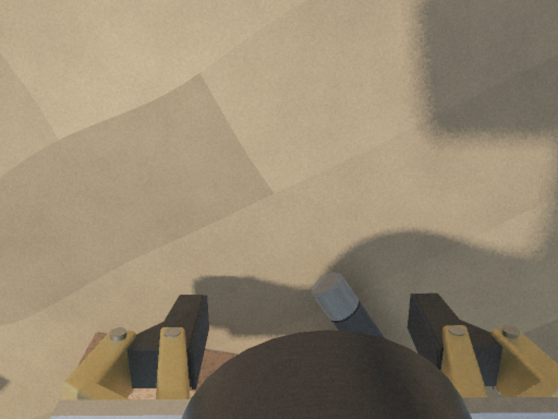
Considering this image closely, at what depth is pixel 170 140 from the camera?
6.57 inches

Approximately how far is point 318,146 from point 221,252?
51 mm

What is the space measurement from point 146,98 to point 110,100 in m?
0.011

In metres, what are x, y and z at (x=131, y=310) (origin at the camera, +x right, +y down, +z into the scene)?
(-0.055, 0.038, 0.193)

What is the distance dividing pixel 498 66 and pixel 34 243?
6.52 inches

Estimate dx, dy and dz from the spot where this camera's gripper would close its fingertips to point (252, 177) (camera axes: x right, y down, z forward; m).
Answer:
(-0.019, -0.045, 0.001)

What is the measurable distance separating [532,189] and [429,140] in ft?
0.131

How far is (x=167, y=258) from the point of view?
0.184 m

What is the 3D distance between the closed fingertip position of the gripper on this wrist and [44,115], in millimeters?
106

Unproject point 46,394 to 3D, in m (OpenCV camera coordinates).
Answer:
(-0.095, 0.075, 0.209)

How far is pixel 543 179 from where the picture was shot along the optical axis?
6.73 inches

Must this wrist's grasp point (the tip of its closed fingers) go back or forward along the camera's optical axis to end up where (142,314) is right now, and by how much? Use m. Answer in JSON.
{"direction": "forward", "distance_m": 0.023}

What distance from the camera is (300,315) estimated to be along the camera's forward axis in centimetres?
19.3

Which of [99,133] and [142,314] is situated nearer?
[99,133]

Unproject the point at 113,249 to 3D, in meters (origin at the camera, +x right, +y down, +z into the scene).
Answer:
(-0.059, 0.014, 0.183)

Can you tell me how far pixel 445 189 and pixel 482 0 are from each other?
59mm

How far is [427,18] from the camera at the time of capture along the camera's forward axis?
0.152 m

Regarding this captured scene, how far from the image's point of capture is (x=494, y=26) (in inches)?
6.00

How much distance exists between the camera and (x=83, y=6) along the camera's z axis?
0.496ft

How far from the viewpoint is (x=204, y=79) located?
0.159 m

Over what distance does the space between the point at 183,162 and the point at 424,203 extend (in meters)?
0.082

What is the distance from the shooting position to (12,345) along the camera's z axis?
20.0cm

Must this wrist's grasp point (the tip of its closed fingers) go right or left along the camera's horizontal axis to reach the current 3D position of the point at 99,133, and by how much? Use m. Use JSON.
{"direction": "left", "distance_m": 0.068}

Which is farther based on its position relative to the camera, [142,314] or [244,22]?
[142,314]
